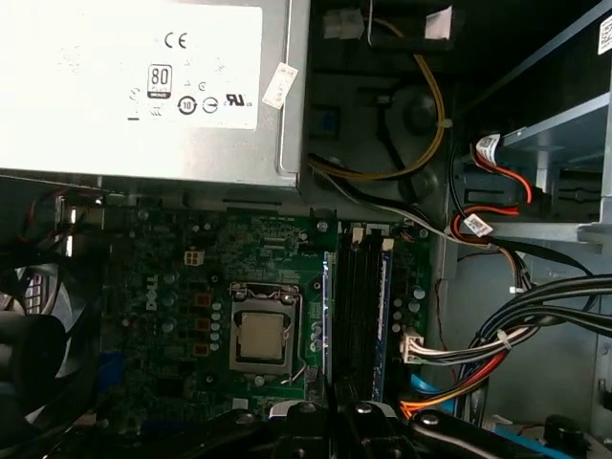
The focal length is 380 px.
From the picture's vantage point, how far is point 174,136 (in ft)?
0.439

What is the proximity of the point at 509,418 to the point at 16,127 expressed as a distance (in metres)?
0.365

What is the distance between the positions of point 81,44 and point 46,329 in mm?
134

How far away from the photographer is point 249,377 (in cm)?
27.7

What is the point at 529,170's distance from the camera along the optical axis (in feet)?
0.907

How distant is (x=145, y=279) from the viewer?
27.9cm

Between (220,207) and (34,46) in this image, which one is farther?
(220,207)

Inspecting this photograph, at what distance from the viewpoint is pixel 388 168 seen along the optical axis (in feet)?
0.927

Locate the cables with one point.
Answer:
(533, 318)

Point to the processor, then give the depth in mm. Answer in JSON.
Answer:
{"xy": [263, 337], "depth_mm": 272}

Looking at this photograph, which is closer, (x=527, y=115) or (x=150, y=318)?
(x=527, y=115)

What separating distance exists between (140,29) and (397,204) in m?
0.194

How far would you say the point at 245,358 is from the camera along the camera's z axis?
27.5 centimetres

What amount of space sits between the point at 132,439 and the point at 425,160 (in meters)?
0.277

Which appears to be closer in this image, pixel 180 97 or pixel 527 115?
pixel 180 97

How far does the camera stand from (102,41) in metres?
0.133

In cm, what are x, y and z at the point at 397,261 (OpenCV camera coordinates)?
(6.7, 1.9, 27.5)

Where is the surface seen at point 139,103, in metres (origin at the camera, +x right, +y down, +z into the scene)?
(-0.059, -0.046, 0.134)

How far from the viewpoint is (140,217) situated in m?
0.277
